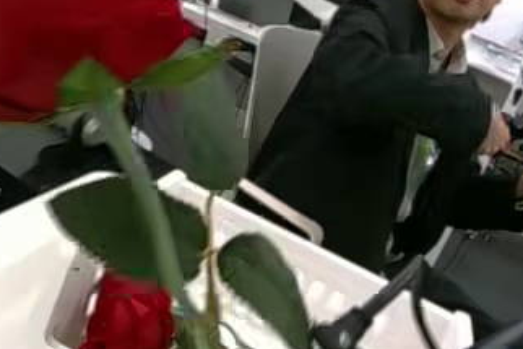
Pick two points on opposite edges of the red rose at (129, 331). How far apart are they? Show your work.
Real size ~ 7.4 cm
Edges: (89, 318), (169, 344)
Size in pixels = sqrt((169 - 89)**2 + (344 - 318)**2) = 84 px
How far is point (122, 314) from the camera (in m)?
0.52
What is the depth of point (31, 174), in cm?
208.5
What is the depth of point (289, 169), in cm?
108.9
